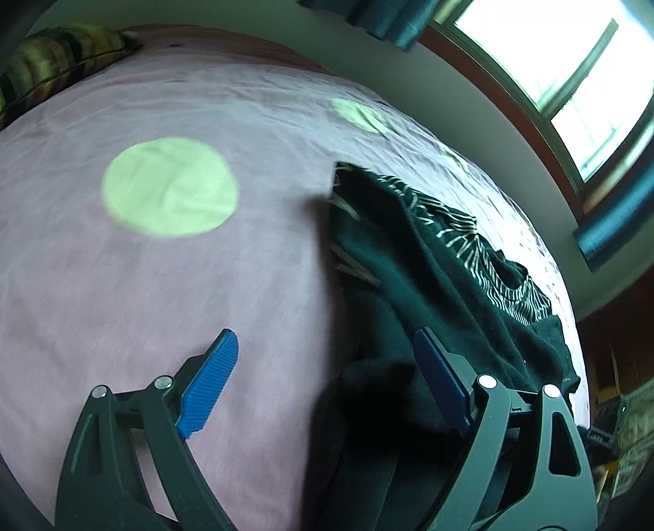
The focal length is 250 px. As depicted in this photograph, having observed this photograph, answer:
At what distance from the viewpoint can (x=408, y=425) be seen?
0.095 m

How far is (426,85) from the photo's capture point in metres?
0.548

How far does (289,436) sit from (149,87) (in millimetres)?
345

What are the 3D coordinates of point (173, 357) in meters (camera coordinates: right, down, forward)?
(-0.070, 0.043, 0.095)

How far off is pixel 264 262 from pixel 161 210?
0.243 ft

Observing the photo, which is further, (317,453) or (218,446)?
(317,453)

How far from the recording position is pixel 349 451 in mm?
91

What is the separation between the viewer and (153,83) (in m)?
0.186

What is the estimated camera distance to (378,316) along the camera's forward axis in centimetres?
13.6

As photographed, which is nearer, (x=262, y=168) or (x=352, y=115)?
(x=262, y=168)

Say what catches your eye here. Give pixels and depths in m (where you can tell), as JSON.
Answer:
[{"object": "pink dotted bedsheet", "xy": [163, 286], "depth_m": 0.110}, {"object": "pink bed", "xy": [122, 286], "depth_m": 0.096}, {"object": "striped pillow", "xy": [53, 56]}, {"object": "wall", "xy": [300, 30]}, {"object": "black sweater", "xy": [425, 294], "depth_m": 0.159}]

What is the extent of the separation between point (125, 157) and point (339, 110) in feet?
1.020

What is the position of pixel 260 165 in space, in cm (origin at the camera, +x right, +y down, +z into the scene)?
(-5.5, -8.3, 19.7)

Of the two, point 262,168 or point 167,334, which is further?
point 262,168

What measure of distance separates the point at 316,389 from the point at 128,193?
165 mm

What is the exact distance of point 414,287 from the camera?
0.527 feet

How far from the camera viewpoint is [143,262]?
0.357 ft

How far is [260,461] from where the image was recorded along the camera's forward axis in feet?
0.279
